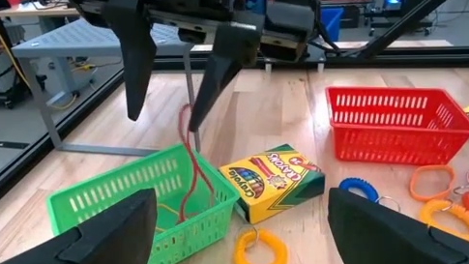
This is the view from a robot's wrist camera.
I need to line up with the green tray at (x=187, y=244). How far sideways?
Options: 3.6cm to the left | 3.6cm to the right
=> 3.6cm to the left
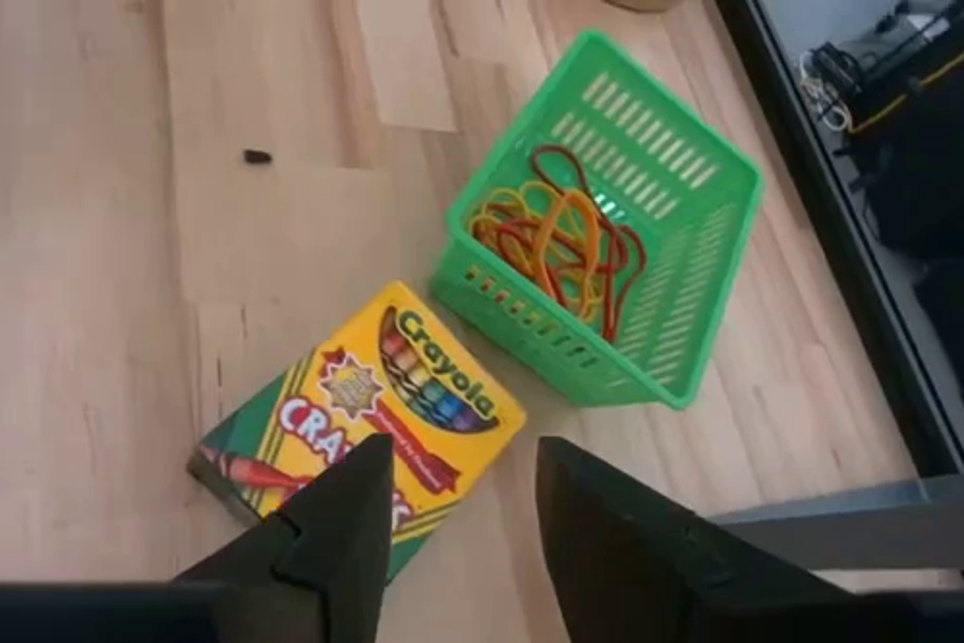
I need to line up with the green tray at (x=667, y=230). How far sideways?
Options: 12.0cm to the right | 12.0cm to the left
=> 12.0cm to the right
